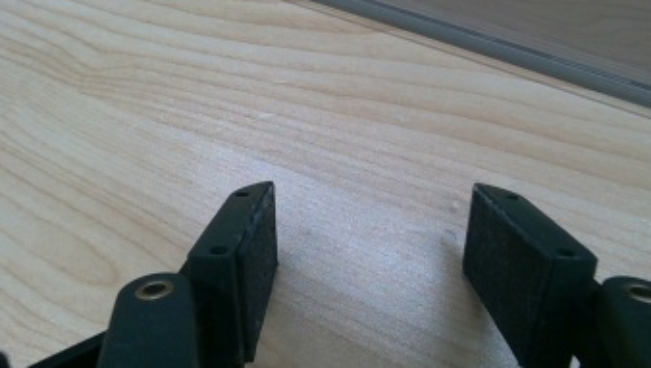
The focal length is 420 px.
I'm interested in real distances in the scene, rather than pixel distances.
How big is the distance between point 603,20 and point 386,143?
0.100 metres

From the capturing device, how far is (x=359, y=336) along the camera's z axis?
97 mm

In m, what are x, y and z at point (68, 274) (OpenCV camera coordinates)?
(-0.066, 0.023, 0.107)

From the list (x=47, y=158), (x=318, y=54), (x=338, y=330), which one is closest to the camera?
(x=338, y=330)

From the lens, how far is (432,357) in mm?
94

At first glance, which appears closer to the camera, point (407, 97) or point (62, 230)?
point (62, 230)

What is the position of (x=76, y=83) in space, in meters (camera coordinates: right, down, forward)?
(-0.083, -0.033, 0.143)

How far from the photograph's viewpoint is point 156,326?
0.055 meters

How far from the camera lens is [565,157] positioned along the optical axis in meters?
0.123

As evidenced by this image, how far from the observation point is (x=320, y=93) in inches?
5.44

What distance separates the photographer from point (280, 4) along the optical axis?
163 millimetres

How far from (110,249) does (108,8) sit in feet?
0.338

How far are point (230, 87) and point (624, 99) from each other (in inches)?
5.09

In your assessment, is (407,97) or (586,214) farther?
(407,97)

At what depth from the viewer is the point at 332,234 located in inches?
4.39

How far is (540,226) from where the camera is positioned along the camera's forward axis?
0.231ft

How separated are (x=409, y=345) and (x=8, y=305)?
9.8cm

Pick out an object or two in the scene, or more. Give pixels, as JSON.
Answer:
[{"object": "clear flat lid", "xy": [549, 51]}]
